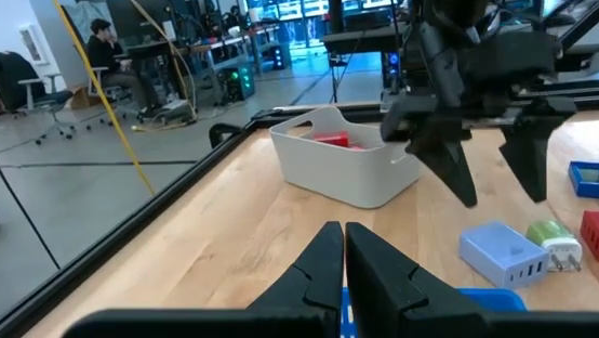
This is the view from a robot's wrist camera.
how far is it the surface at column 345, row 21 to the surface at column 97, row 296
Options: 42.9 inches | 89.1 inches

42.9 inches

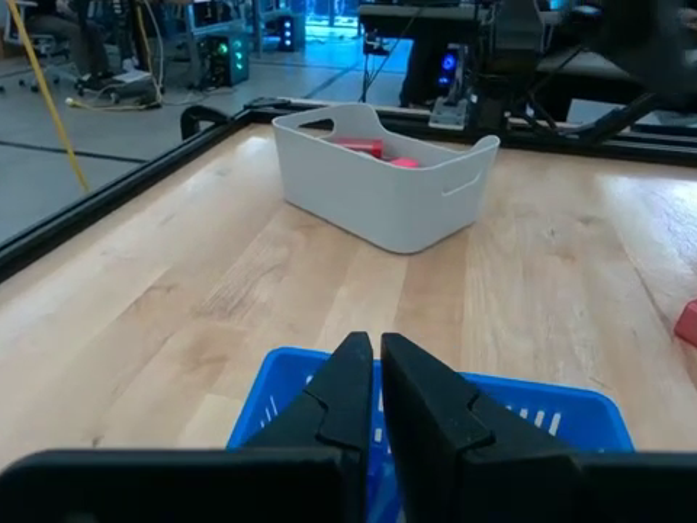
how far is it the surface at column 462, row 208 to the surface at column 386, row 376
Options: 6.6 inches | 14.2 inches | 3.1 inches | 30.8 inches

14.2 inches

